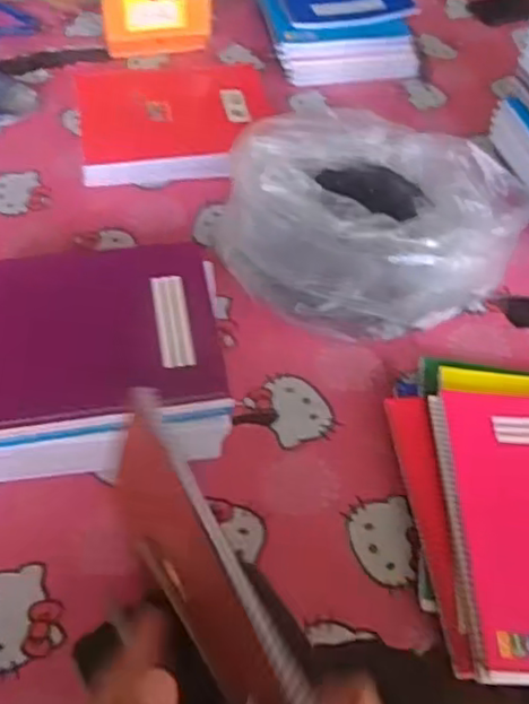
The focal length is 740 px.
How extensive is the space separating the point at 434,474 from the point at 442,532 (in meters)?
0.056

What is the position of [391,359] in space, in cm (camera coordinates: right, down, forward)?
(13.7, 0.6, 79.2)

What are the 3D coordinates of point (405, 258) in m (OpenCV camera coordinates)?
(0.137, -0.093, 0.709)

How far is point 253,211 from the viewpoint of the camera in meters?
0.763

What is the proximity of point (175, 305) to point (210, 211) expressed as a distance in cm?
22.4

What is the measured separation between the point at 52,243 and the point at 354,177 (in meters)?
0.371

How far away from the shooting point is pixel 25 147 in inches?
39.03

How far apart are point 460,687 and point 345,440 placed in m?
0.234

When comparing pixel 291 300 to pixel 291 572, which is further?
pixel 291 300

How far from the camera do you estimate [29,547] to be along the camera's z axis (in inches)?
25.85

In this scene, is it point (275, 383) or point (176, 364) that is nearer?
point (176, 364)

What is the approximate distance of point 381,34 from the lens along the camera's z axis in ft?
3.664

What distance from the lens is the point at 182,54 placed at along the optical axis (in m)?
1.163

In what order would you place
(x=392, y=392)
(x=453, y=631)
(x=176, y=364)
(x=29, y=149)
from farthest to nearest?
(x=29, y=149) → (x=392, y=392) → (x=176, y=364) → (x=453, y=631)

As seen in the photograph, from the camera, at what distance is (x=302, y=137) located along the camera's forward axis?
0.839 metres

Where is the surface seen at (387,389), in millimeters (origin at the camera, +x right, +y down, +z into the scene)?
(127, 36, 763)

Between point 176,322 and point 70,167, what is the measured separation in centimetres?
37.3

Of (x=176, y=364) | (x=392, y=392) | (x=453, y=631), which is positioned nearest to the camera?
(x=453, y=631)

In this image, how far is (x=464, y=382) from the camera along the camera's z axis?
2.384 ft

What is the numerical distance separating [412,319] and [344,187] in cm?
16.4

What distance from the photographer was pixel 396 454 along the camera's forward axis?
711 millimetres

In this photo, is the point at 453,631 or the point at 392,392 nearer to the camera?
the point at 453,631

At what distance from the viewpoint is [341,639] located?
625mm
